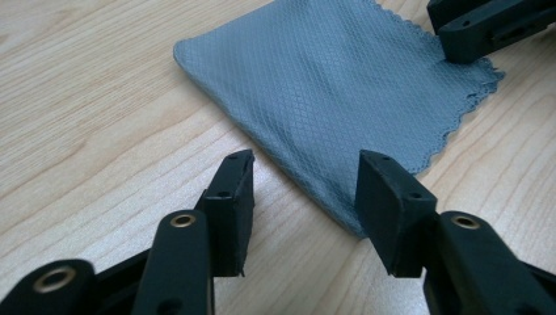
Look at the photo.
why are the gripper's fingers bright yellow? they aren't yellow, the gripper's fingers are black.
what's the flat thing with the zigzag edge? it's a piece of cloth, folded over.
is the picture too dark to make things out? no, it's lit well enough to see everything clearly.
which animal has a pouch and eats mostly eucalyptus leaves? that's the koala.
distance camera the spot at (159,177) ~11.4 cm
